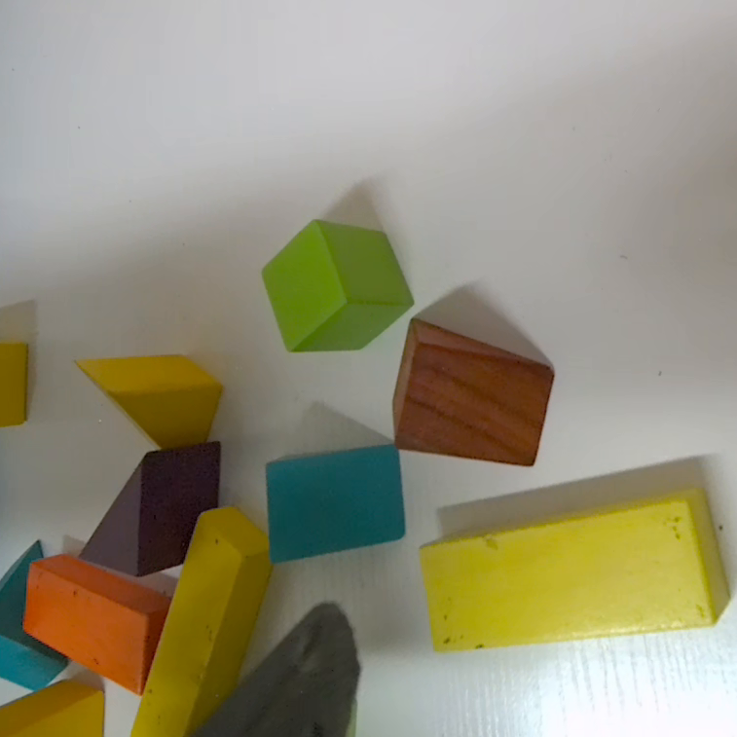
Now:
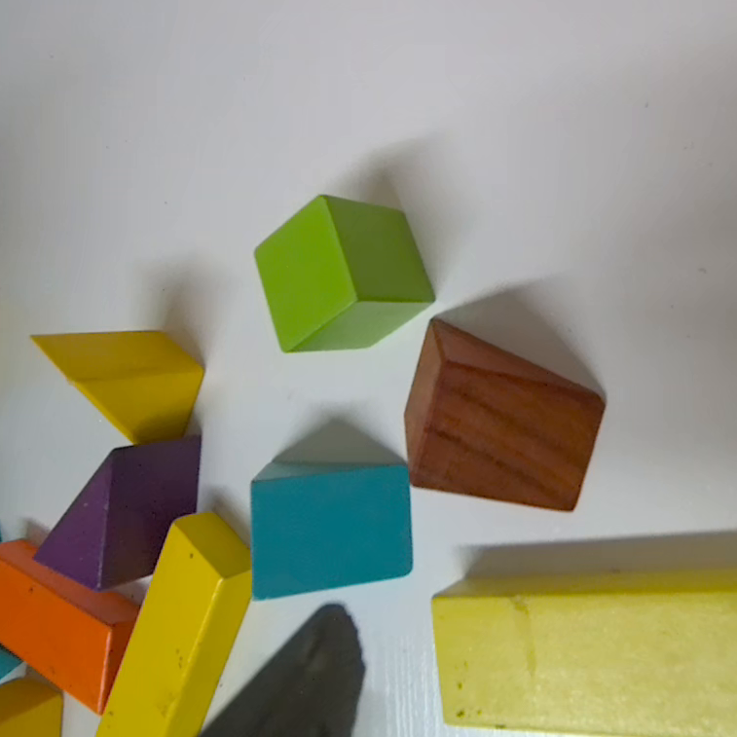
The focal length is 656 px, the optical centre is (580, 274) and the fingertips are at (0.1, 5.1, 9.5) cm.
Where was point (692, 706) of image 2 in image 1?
[628, 604]
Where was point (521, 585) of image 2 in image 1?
[491, 528]
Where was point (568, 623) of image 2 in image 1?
[529, 552]
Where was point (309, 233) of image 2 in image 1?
[306, 251]
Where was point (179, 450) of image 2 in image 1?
[202, 454]
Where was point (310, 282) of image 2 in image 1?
[308, 292]
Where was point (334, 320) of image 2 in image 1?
[329, 321]
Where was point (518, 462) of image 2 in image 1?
[484, 425]
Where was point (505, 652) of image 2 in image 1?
[481, 584]
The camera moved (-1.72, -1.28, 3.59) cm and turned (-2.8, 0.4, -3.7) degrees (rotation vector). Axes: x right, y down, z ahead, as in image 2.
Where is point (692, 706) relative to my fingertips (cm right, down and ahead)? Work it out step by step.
Same point in image 1: (628, 604)
Lens distortion: small
Corrected for the turn = (628, 604) rotated by (2.8, -0.4, 3.7) degrees = (602, 567)
Disparity in y = 567 - 706 = -139 px
Pixels from centre = 567 - 274 = 293 px
Depth = (focal length × move down - pixels from centre × move ahead) / disparity = (656 × (-1.28) - 293 × 3.59) / (-139) = (-839.68 - 1051.87) / (-139) = -1891.55 / (-139) = 13.6 cm
Right of the camera ≈ 2.3 cm
Down from the camera ≈ 8.4 cm
Offset = (right, down, depth) - fingertips = (2.3, 8.4, 13.6) - (0.1, 5.1, 9.5) = (2.2, 3.3, 4.1) cm
Between the fingers? no
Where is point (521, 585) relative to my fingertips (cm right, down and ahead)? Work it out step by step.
Same point in image 1: (491, 528)
Lens distortion: small
Corrected for the turn = (491, 528) rotated by (2.8, -0.4, 3.7) degrees = (473, 486)
Disparity in y = 486 - 585 = -99 px
Pixels from centre = 486 - 274 = 212 px
Depth = (focal length × move down - pixels from centre × move ahead) / disparity = (656 × (-1.28) - 212 × 3.59) / (-99) = (-839.68 - 761.08) / (-99) = -1600.76 / (-99) = 16.2 cm
Right of the camera ≈ -1.5 cm
Down from the camera ≈ 7.2 cm
Offset = (right, down, depth) - fingertips = (-1.5, 7.2, 16.2) - (0.1, 5.1, 9.5) = (-1.6, 2.1, 6.7) cm
Between the fingers? no
